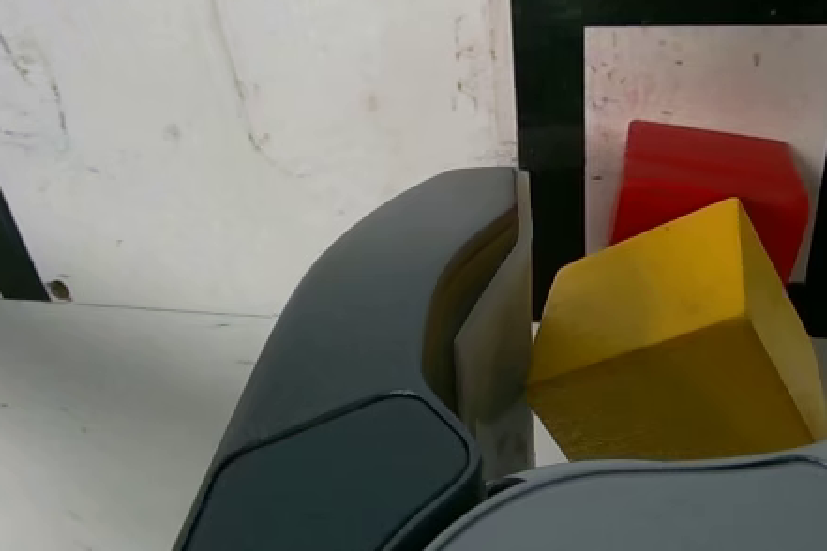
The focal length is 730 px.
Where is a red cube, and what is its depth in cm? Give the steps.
Location: (711, 184)
Opposite edges: (622, 180), (808, 217)
Apparent span = √((808 − 622)² + (217 − 180)²) = 190 px
Real span ≈ 4.0 cm
Distance = focal length × real span ÷ apparent span = 730 × 4.0 ÷ 190 = 15.4 cm
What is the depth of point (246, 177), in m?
0.216
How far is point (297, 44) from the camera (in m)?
0.192
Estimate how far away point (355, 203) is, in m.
0.214
